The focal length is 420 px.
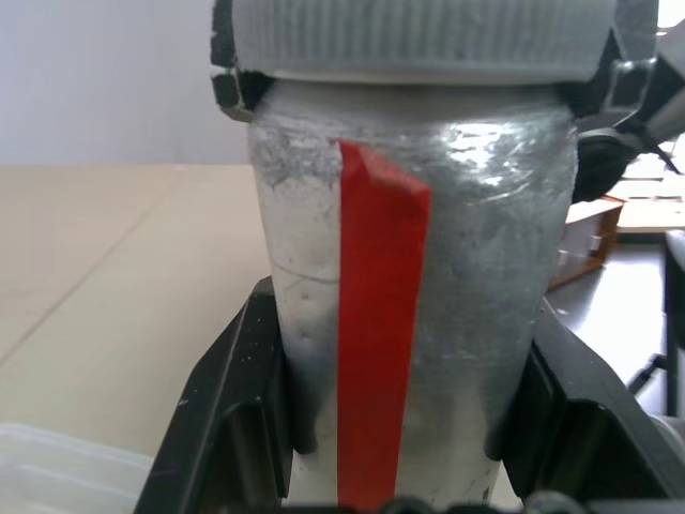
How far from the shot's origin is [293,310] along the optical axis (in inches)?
2.38

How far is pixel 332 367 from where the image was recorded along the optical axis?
61mm

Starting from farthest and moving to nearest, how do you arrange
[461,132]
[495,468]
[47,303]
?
[47,303]
[495,468]
[461,132]

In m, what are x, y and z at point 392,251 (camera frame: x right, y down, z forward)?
(0.006, -0.001, 0.055)

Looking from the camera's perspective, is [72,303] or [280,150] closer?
[280,150]

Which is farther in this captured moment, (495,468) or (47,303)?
(47,303)

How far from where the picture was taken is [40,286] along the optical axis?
363mm

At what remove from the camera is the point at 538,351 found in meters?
0.064

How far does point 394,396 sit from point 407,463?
1.5 cm

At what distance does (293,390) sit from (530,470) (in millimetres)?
39

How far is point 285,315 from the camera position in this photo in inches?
2.48

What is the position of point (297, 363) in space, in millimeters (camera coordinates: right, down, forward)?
(-7, 16, 64)

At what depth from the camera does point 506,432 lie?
2.77 inches

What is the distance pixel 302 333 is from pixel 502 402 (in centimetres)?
3.3

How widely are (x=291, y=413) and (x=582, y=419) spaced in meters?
0.044

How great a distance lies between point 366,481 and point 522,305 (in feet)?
0.125

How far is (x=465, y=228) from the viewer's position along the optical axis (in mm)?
53

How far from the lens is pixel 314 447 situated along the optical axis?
7.1 cm

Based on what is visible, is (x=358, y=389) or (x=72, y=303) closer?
(x=358, y=389)

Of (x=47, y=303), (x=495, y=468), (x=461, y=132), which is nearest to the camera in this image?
(x=461, y=132)

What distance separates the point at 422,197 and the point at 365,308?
0.053 feet

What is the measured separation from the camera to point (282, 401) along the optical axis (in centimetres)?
6.5

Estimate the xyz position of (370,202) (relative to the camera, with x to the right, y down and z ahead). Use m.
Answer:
(0.004, -0.007, 0.055)
